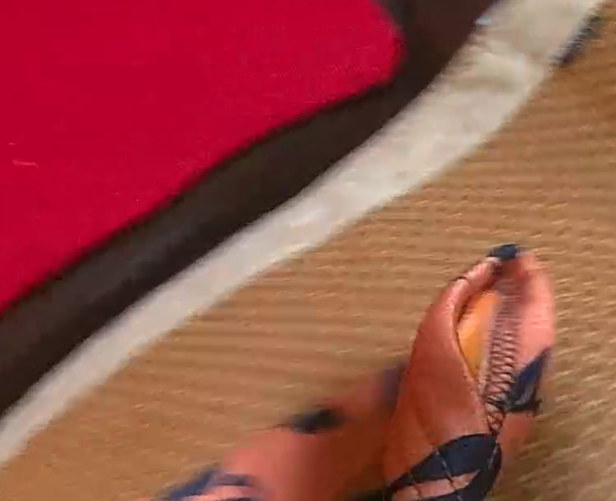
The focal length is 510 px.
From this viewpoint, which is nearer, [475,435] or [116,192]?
[475,435]

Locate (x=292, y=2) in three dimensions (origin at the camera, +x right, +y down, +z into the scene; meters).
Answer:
(-0.020, -0.172, 0.323)

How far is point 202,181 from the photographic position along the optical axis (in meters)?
0.310

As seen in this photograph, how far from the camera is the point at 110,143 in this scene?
302 millimetres

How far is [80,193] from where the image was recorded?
0.298 meters

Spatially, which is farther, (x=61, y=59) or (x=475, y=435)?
(x=61, y=59)

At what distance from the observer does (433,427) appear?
0.285 ft

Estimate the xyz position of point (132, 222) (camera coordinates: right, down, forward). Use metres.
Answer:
(-0.108, -0.021, 0.302)

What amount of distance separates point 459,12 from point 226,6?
0.161 metres

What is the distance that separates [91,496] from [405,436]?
7.03 inches

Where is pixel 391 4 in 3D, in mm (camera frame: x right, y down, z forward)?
(49, -187, 347)

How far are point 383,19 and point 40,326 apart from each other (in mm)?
301

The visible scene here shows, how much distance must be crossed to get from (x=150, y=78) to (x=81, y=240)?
0.107 meters

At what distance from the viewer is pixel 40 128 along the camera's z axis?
0.968ft

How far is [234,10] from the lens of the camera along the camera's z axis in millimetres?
316

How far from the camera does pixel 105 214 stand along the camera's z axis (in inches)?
11.78

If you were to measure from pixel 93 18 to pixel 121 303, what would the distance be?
19.3 cm

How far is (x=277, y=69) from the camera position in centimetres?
31.9

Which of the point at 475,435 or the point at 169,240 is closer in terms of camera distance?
the point at 475,435

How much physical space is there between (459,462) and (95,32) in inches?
13.32

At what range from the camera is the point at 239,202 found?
30.8cm
